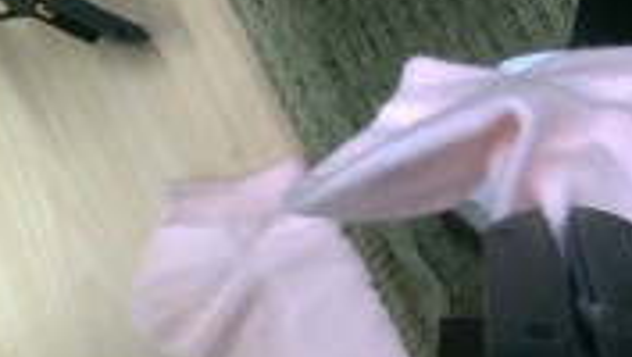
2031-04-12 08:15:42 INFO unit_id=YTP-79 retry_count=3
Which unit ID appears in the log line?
YTP-79
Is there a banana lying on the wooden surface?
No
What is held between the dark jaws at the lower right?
A pale pink sock
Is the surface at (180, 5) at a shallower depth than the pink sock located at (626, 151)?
no
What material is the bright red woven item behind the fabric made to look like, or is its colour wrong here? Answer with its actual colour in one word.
Green
